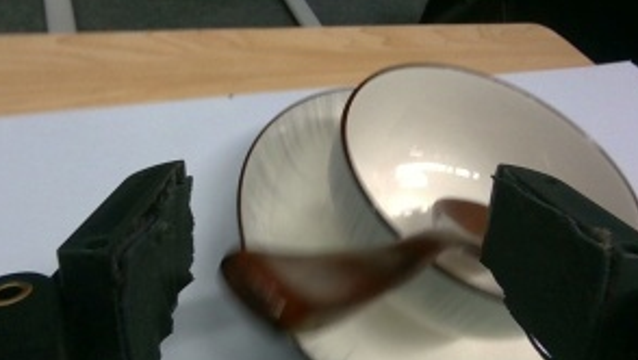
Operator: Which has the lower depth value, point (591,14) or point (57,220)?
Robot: point (57,220)
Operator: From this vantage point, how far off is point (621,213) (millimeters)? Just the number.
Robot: 178
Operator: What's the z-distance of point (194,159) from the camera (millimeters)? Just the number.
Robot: 230
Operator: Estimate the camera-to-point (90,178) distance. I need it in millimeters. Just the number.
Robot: 205
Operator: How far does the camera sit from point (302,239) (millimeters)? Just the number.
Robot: 205
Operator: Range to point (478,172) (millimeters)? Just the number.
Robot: 220
